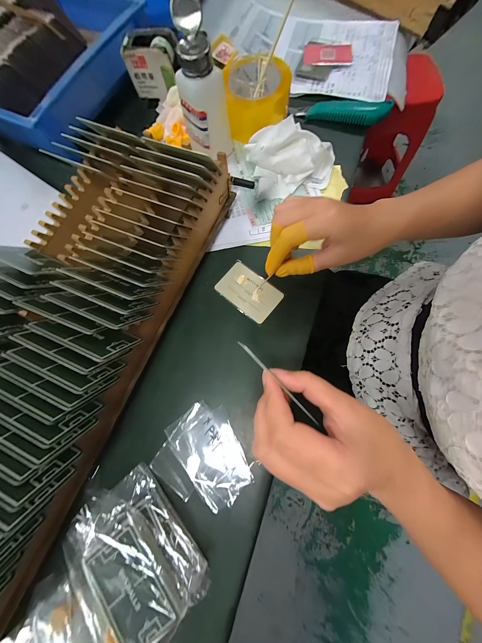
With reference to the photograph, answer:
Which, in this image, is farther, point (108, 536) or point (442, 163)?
point (442, 163)

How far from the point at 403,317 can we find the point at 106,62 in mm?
587

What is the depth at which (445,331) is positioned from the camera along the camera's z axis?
21.4cm

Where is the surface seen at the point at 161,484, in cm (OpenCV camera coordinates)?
(-8.8, 18.1, 24.3)

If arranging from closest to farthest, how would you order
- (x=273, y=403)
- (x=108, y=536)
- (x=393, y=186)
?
(x=273, y=403) < (x=108, y=536) < (x=393, y=186)

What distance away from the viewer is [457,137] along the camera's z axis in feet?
4.07

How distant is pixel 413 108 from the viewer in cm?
75.3

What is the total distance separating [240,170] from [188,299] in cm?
23.3

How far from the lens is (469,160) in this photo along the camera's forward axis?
125.6 cm

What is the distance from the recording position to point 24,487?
0.16 m

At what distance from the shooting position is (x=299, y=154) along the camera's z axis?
31.6cm

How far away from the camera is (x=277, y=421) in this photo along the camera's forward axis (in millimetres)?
140

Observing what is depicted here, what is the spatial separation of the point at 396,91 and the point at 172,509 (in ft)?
2.35

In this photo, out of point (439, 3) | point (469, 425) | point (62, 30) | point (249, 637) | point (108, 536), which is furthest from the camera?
point (249, 637)

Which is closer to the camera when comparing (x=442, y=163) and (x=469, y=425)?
(x=469, y=425)

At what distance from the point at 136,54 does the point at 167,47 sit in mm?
48

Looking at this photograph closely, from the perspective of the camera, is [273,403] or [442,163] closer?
[273,403]

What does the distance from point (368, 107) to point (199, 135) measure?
280mm

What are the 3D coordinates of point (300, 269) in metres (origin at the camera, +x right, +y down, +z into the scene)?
(0.065, -0.057, 0.243)

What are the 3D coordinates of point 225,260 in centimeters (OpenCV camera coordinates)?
(-2.3, -8.9, 32.2)

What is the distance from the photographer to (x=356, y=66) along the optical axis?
0.39 m

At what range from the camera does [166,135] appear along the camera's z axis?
0.37 m

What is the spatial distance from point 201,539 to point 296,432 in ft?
0.68
